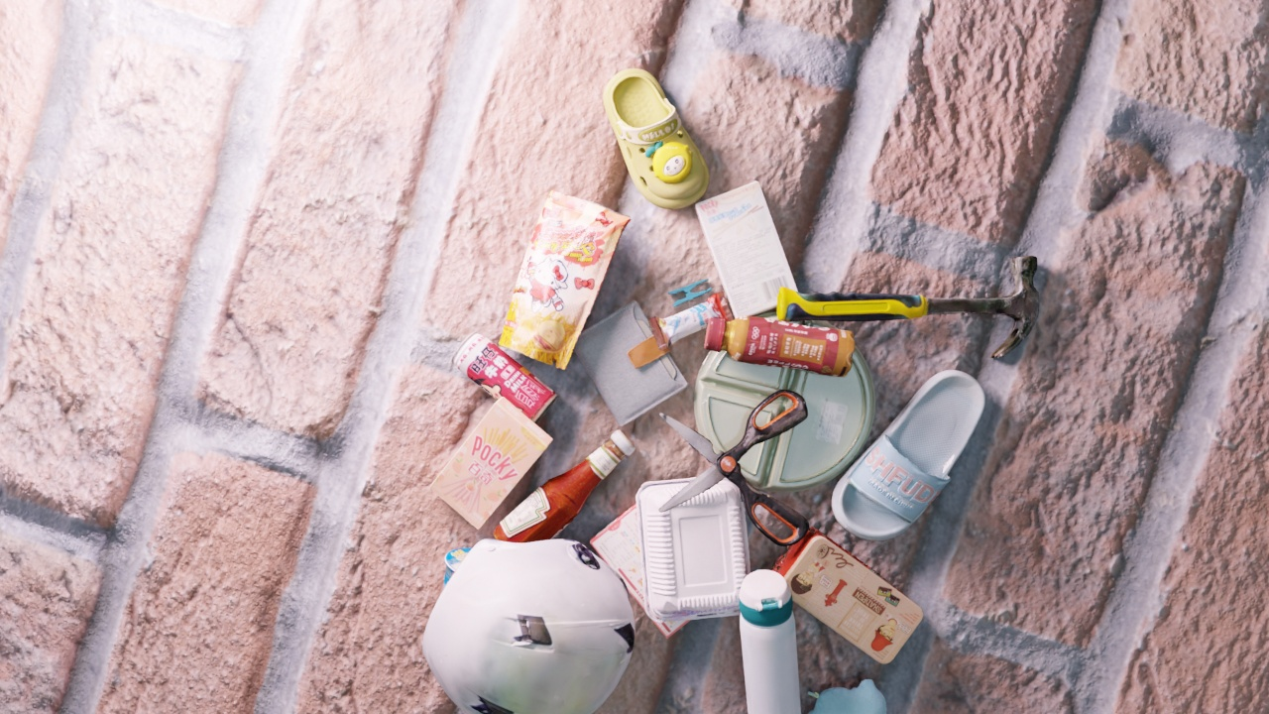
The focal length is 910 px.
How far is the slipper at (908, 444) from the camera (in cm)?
111.2
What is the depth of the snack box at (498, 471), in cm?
113.3
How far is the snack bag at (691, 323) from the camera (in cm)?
113.9
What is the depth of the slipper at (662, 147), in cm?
112.3
